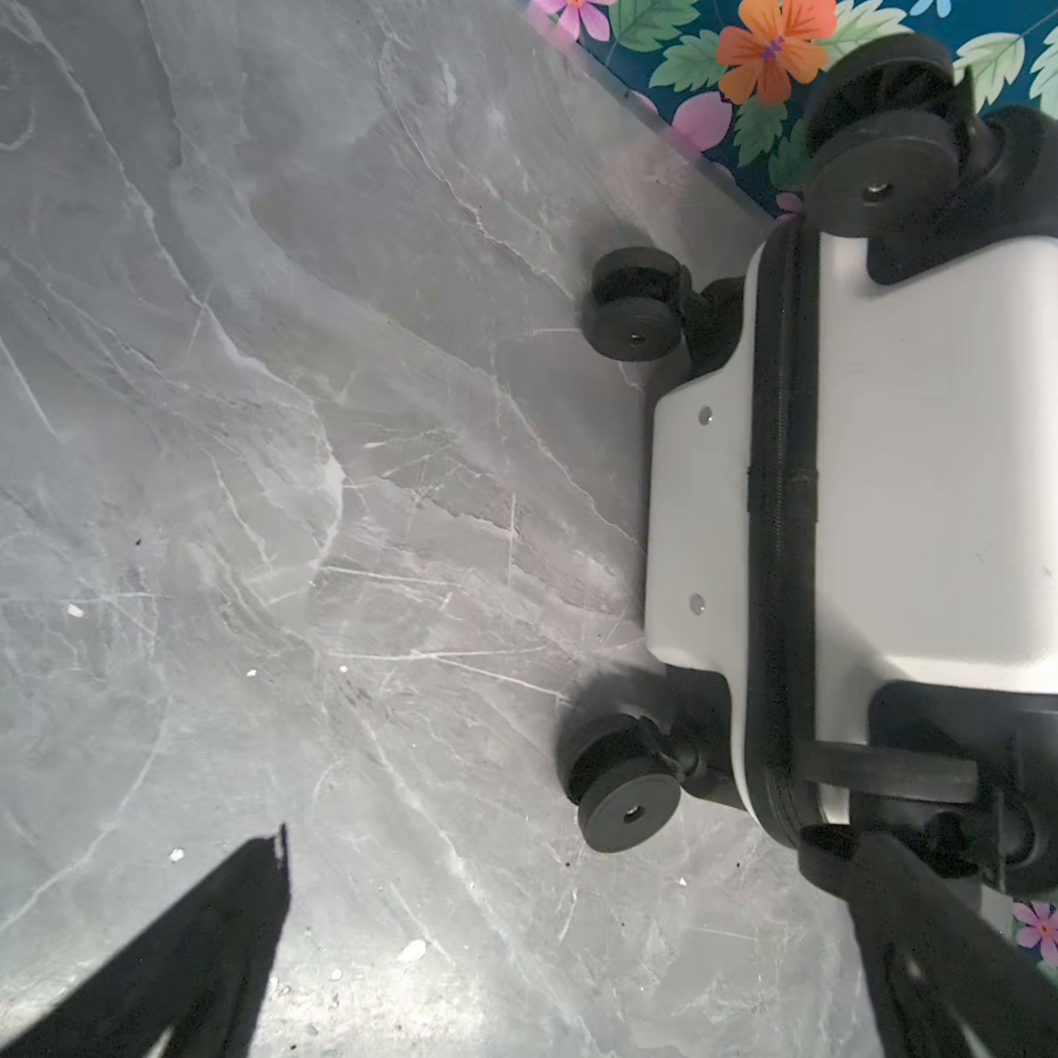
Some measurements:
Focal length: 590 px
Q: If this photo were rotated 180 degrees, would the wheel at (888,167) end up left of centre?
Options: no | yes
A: yes
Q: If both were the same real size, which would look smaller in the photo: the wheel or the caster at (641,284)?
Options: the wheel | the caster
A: the caster
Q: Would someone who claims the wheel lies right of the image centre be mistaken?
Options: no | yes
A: no
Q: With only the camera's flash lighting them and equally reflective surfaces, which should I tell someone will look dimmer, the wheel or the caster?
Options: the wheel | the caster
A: the caster
